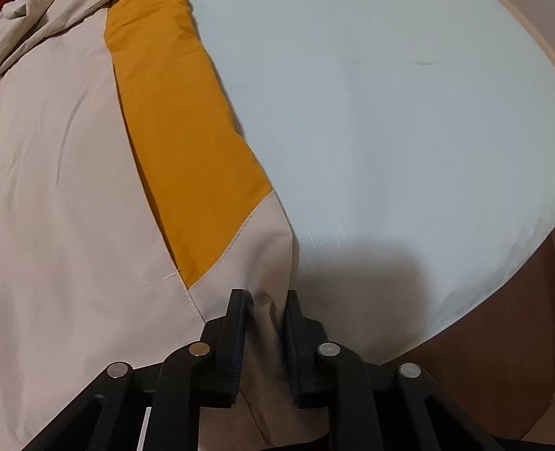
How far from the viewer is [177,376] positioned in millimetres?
62

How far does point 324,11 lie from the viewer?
20.0cm

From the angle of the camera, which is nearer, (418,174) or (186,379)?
(186,379)

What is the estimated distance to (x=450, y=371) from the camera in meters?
0.132

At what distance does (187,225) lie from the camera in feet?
0.456

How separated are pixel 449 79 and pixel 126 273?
1.006 feet

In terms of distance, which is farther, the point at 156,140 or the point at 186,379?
the point at 156,140

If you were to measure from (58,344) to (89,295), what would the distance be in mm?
47

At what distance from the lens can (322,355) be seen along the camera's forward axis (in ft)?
0.242

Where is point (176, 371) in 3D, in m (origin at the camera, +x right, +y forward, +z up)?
(-0.028, 0.063, -0.041)

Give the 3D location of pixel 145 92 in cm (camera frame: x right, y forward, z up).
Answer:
(-9.0, 15.4, 9.4)

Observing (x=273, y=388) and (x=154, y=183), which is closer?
(x=273, y=388)

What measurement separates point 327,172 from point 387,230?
0.050 meters

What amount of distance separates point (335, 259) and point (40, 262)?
0.192m

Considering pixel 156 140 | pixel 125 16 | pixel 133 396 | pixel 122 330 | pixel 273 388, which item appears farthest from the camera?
pixel 125 16

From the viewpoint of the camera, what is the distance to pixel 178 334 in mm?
127

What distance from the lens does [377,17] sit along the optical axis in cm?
20.5

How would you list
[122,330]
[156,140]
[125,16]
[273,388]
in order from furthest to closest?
[125,16] > [156,140] > [122,330] > [273,388]

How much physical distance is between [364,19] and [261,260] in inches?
10.03

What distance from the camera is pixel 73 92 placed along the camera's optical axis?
0.158m

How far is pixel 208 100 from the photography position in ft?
0.515

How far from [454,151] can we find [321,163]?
0.113 m

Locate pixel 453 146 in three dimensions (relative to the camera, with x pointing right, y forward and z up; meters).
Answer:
(0.139, 0.171, 0.061)
